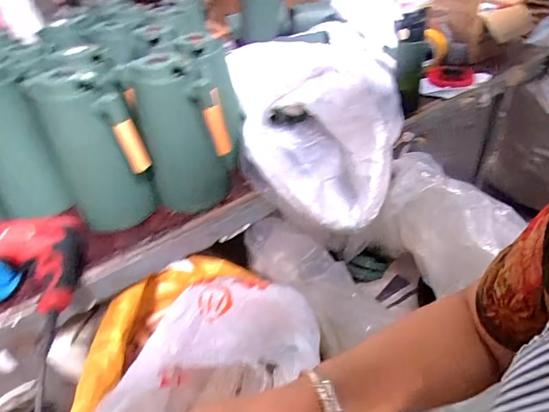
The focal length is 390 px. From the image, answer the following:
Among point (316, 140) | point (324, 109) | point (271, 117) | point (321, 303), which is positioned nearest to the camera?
point (321, 303)

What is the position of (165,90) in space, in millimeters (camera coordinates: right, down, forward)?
(-163, -176, 606)

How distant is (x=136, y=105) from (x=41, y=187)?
0.290 meters

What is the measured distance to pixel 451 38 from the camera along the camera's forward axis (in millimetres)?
1120

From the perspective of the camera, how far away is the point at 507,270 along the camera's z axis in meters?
0.296

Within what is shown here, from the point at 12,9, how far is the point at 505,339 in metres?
1.802

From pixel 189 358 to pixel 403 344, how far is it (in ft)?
1.208

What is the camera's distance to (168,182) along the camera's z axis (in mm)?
757

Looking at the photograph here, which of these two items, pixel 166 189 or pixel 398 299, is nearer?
pixel 166 189

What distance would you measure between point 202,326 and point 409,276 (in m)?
0.626

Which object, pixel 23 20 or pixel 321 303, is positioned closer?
pixel 321 303

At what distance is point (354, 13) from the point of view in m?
1.264

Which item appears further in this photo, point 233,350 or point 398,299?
point 398,299

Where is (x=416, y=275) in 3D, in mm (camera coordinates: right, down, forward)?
(387, 187, 1011)

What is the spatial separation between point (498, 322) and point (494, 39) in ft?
3.740

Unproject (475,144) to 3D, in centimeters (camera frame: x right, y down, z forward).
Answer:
(105.8, -32.2, 193.1)

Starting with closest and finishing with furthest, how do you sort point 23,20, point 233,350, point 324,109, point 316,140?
point 233,350
point 324,109
point 316,140
point 23,20

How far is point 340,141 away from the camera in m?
0.780

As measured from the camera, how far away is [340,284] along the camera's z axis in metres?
0.708

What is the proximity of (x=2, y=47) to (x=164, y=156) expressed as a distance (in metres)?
0.433

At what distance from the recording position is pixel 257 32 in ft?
4.777

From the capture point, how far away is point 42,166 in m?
0.750

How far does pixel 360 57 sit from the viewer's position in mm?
1378
